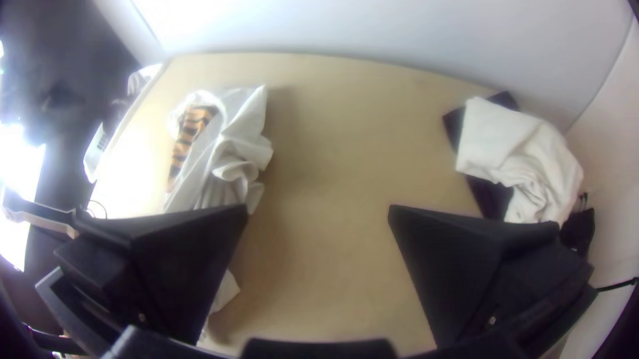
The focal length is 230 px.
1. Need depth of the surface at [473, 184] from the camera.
0.314m
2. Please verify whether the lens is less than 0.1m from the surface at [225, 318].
No
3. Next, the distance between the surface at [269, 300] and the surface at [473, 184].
0.377m
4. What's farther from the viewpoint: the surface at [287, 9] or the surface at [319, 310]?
The surface at [287, 9]
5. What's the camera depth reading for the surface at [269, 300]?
0.294m
